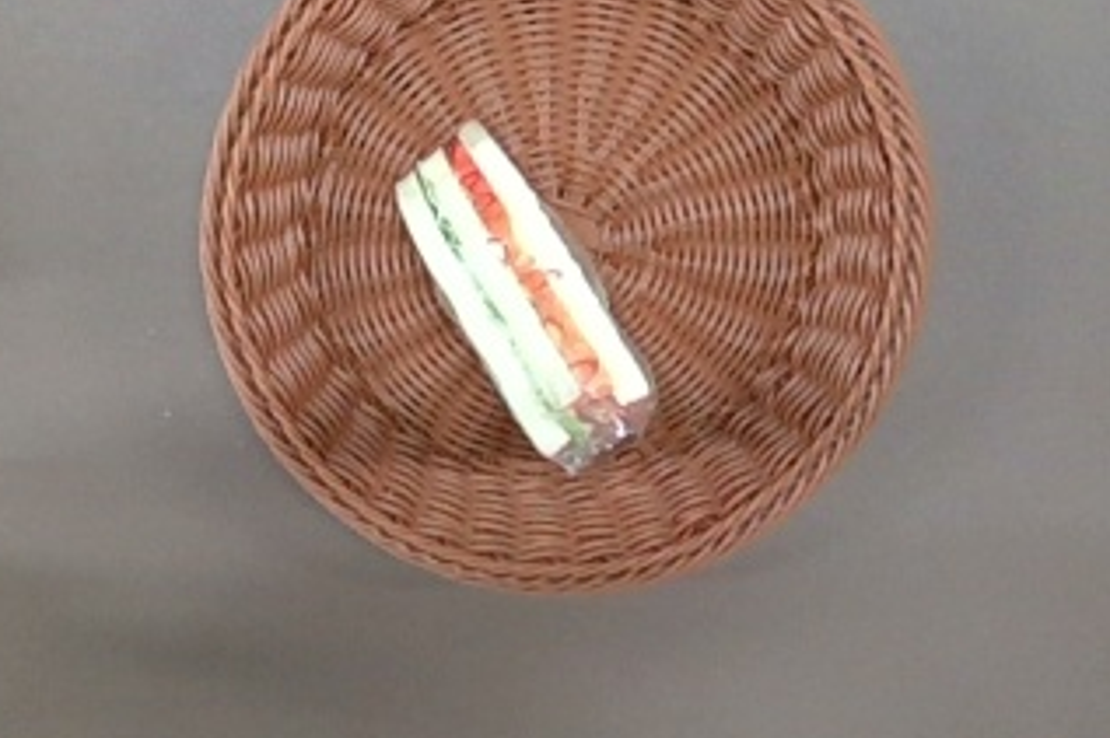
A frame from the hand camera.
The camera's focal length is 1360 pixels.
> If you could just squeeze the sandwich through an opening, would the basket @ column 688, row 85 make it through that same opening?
No.
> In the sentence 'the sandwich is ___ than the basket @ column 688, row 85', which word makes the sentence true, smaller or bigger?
Smaller.
